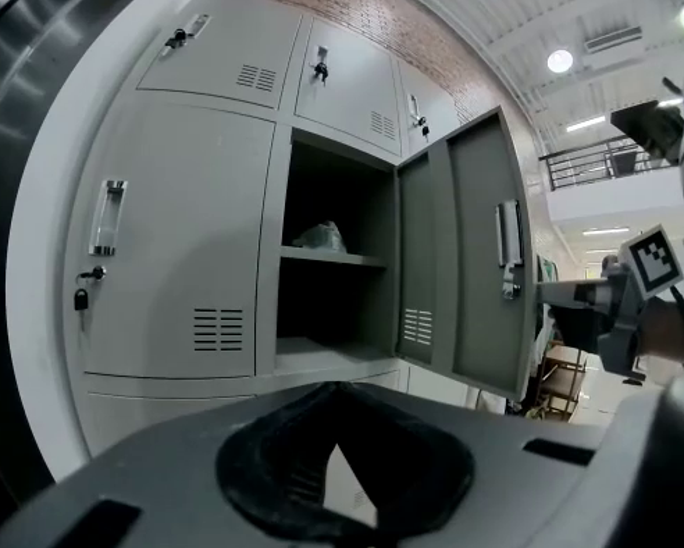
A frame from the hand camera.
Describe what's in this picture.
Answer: A wide-angle view from a gripper shows a bank of grey lockers with keys in their locks, one of them open with a clear plastic-looking item on its shelf, in a bright indoor space.
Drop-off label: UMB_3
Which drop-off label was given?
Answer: The drop-off label is UMB_3.
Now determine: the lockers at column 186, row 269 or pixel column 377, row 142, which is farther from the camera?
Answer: Pixel column 377, row 142.
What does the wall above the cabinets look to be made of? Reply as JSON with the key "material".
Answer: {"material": "brick"}
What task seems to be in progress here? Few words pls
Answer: Opening or closing a locker door
